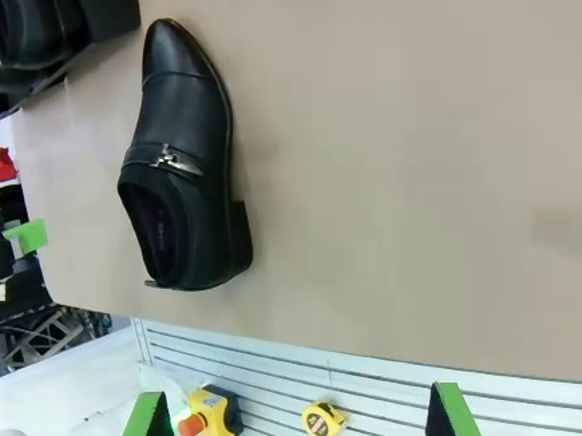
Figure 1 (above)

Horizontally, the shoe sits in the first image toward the left.
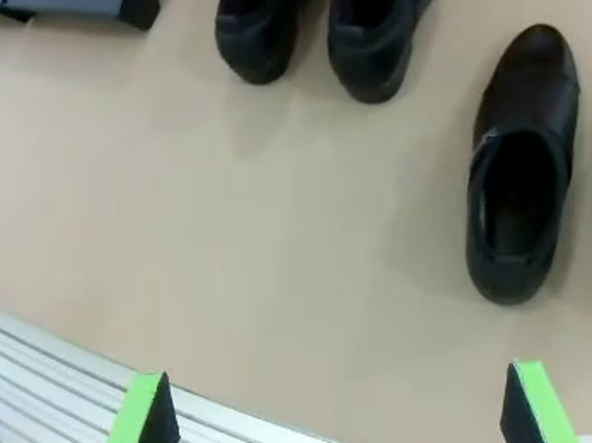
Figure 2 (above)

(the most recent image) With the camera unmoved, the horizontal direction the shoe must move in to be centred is left.
